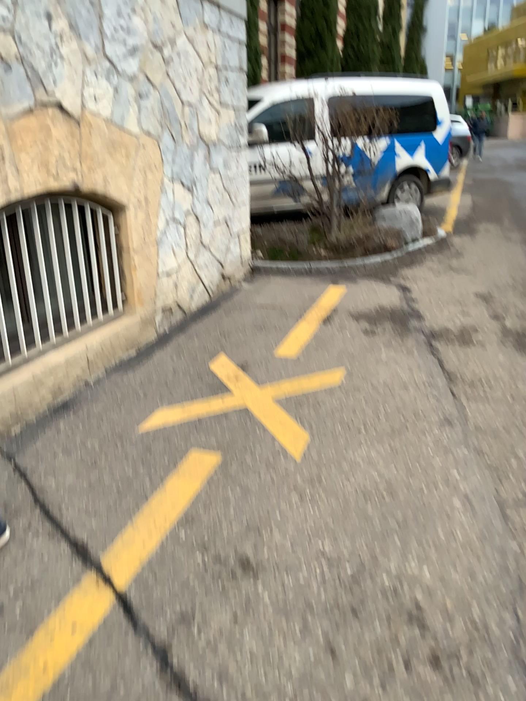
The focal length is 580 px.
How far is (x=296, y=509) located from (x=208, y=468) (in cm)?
46

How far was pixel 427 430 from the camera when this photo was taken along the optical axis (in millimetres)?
2809

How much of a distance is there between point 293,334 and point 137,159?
61.5 inches

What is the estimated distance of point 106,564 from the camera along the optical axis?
195 centimetres

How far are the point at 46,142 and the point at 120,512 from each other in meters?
1.71

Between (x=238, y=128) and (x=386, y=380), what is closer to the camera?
(x=386, y=380)

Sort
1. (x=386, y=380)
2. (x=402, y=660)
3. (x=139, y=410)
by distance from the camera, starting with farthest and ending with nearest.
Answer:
(x=386, y=380) → (x=139, y=410) → (x=402, y=660)

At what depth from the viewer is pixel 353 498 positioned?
2.30 m

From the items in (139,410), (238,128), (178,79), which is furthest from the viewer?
(238,128)

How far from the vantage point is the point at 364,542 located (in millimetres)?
2049

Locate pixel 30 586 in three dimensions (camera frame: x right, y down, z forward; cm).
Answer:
(-74, 78, 186)

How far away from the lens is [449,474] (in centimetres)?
245

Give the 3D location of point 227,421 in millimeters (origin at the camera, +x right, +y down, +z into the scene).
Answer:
(-170, 390, 2861)

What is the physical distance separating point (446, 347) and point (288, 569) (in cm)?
235

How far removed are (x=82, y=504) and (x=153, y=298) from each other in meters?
1.84

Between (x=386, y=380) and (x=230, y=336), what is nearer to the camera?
(x=386, y=380)

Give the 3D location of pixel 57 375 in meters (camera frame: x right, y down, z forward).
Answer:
(-1.05, 0.17, 2.98)

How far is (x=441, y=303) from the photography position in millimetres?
4781

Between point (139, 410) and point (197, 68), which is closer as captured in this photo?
point (139, 410)

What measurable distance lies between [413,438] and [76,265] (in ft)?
6.50

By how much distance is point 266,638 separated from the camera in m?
1.66

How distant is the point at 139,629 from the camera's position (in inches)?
66.5

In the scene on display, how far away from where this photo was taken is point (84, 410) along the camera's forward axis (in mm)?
2986
